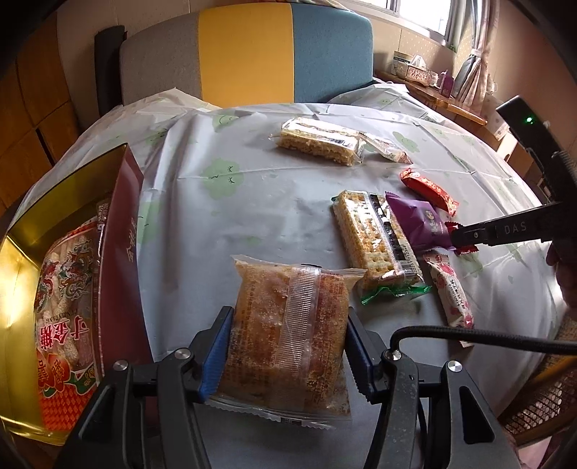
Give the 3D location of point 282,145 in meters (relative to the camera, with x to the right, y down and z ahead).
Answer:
(-0.005, -0.133, 0.255)

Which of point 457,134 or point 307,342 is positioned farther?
point 457,134

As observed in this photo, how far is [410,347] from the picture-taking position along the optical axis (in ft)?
0.405

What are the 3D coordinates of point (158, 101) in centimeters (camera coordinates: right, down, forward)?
(-34.5, -40.3, 41.9)

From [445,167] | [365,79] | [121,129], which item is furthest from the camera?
[365,79]

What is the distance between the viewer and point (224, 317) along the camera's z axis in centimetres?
10.1

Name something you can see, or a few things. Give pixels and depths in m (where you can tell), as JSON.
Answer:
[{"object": "table", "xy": [252, 201], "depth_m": 0.194}, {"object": "gift box", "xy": [72, 260]}]

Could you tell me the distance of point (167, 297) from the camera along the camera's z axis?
0.451ft

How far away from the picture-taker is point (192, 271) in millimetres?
149

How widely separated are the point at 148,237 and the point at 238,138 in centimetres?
17.9

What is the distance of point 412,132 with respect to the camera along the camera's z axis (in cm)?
34.8

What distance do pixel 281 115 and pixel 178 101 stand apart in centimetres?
47.7

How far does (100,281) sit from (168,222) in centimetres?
10.7

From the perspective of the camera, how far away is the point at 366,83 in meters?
0.741

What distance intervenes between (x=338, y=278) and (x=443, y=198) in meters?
0.195

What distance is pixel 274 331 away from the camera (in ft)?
0.325

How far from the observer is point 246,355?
0.311 feet

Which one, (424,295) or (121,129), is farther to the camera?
(121,129)
